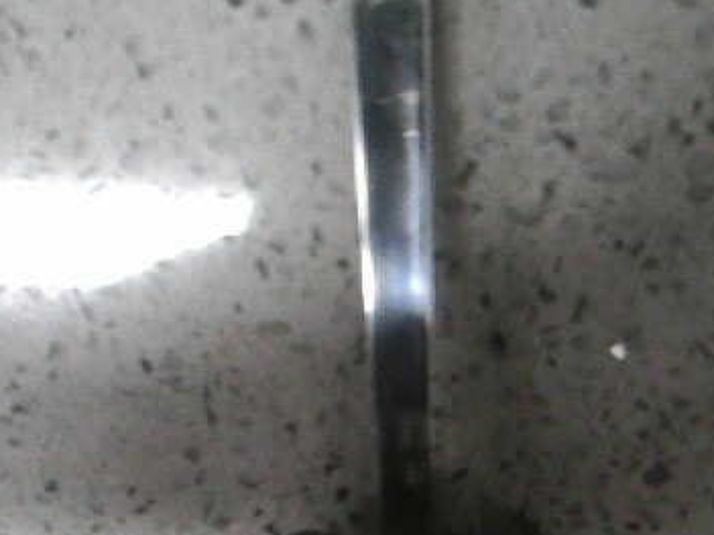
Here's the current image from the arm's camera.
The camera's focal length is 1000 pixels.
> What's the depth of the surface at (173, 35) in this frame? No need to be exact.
4 in
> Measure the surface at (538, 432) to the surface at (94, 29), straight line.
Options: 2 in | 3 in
3 in
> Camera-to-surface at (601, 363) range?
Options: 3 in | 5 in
5 in
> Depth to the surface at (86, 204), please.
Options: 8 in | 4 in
4 in
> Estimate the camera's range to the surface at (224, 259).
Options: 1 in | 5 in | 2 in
5 in
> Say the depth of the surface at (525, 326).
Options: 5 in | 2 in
5 in
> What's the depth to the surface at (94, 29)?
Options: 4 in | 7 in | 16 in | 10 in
4 in
